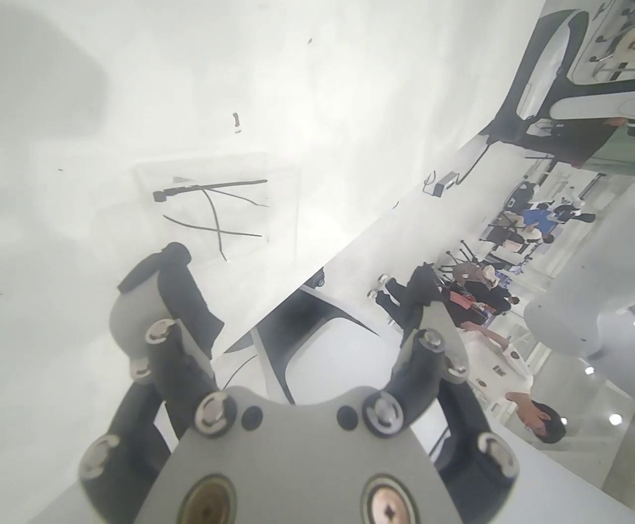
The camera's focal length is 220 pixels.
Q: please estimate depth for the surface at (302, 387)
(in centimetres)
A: Approximately 31.5 centimetres
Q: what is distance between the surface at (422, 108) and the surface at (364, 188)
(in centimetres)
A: Approximately 11.9 centimetres
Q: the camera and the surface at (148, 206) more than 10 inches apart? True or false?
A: False
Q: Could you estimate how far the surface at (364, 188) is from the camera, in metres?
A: Approximately 0.285 metres
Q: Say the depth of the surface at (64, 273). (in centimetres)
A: Approximately 13.6 centimetres
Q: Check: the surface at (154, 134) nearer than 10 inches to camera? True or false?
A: True
